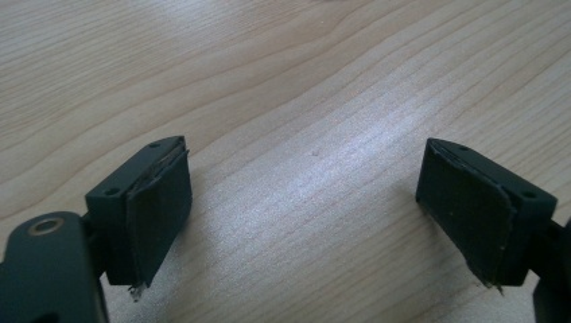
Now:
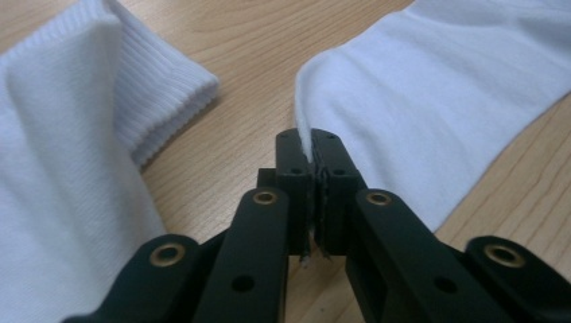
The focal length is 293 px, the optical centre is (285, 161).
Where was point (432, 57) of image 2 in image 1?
out of view
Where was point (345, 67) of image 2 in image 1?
out of view
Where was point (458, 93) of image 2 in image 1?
out of view
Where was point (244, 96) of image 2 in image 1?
out of view
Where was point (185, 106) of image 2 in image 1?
out of view
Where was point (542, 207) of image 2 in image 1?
out of view
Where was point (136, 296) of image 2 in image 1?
on the gripper
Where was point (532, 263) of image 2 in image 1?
on the gripper
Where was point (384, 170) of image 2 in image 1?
out of view
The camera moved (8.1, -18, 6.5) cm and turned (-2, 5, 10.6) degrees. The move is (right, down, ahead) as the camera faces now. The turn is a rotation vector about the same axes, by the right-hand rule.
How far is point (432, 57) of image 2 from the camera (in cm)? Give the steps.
Same point in image 1: out of view, so can't triangulate
Depth ≈ 13.3 cm
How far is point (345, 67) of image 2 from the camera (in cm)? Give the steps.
Same point in image 1: out of view, so can't triangulate
Depth ≈ 12.8 cm
